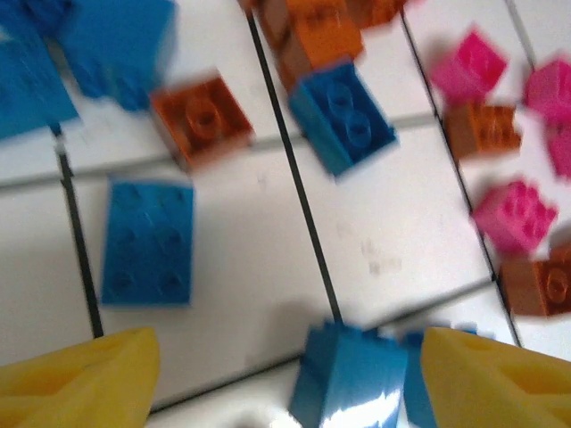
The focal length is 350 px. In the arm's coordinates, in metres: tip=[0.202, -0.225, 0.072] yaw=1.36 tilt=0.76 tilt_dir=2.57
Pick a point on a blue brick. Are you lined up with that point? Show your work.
Blue brick: at (147, 272)
Going straight down, the gripper lands at: (240, 328)
Gap right in the image ~ -0.039 m
Gap up in the image ~ 0.021 m
Image right, in the arm's axes = (cos(yaw), sin(yaw)) = (cos(1.36), sin(1.36)) = (0.209, 0.978)
Image up, in the arm's axes = (-sin(yaw), cos(yaw)) = (-0.978, 0.209)
Move = gap right * image right + gap up * image up = -0.039 * (0.209, 0.978) + 0.021 * (-0.978, 0.209) = (-0.029, -0.034) m
New position = tip + move = (0.202, -0.225) + (-0.029, -0.034) = (0.173, -0.259) m
Distance to move = sqrt((-0.029)**2 + (-0.034)**2) = 0.045 m
Lined up (within 0.02 m)? 0.045 >= 0.02, so no
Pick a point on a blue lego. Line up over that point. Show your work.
Blue lego: at (334, 109)
Going straight down, the gripper lands at: (240, 328)
Gap right in the image ~ 0.038 m
Gap up in the image ~ 0.100 m
Image right, in the arm's axes = (cos(yaw), sin(yaw)) = (cos(1.36), sin(1.36)) = (0.209, 0.978)
Image up, in the arm's axes = (-sin(yaw), cos(yaw)) = (-0.978, 0.209)
Move = gap right * image right + gap up * image up = 0.038 * (0.209, 0.978) + 0.100 * (-0.978, 0.209) = (-0.090, 0.058) m
New position = tip + move = (0.202, -0.225) + (-0.090, 0.058) = (0.112, -0.167) m
Distance to move = sqrt((-0.090)**2 + 0.058**2) = 0.107 m
Lined up to begin with (within 0.02 m)? 0.107 >= 0.02, so no
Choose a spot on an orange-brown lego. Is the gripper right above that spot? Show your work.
Orange-brown lego: at (478, 128)
Going straight down, the gripper lands at: (240, 328)
Gap right in the image ~ 0.125 m
Gap up in the image ~ 0.103 m
Image right, in the arm's axes = (cos(yaw), sin(yaw)) = (cos(1.36), sin(1.36)) = (0.209, 0.978)
Image up, in the arm's axes = (-sin(yaw), cos(yaw)) = (-0.978, 0.209)
Move = gap right * image right + gap up * image up = 0.125 * (0.209, 0.978) + 0.103 * (-0.978, 0.209) = (-0.075, 0.144) m
New position = tip + move = (0.202, -0.225) + (-0.075, 0.144) = (0.127, -0.081) m
Distance to move = sqrt((-0.075)**2 + 0.144**2) = 0.162 m
Lined up (within 0.02 m)? 0.162 >= 0.02, so no
